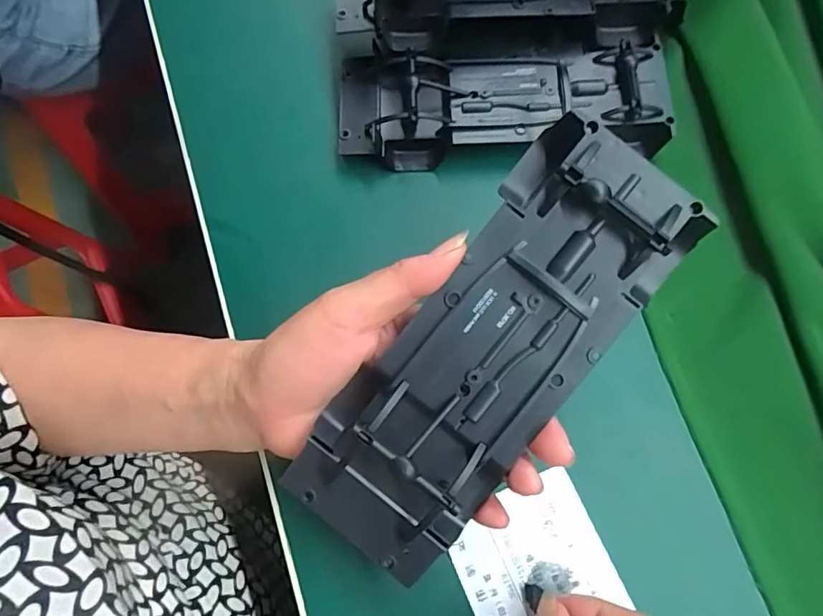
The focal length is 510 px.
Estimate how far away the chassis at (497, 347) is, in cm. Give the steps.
Opposite edges: (647, 158), (339, 529)
True size ~ 19.8 cm
Size in the image = sqrt((647 - 339)**2 + (529 - 158)**2) = 482 px
Distance from the camera = focal length * true size / size in the image = 510 * 19.8 / 482 = 21.0 cm
